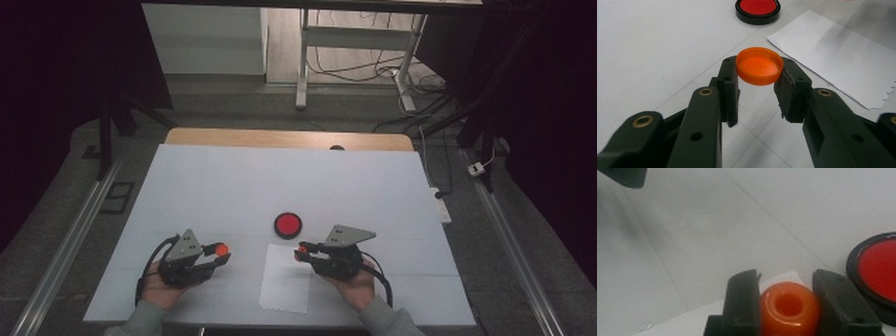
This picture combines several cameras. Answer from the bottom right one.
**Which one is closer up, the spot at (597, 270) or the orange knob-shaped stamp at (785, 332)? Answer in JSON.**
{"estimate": "orange knob-shaped stamp at (785, 332)"}

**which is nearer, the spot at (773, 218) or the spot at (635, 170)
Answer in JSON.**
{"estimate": "spot at (635, 170)"}

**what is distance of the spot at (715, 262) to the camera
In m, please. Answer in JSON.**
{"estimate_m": 0.232}

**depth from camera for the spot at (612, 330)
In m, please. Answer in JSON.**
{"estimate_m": 0.197}

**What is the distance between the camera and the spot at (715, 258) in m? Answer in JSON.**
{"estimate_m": 0.236}

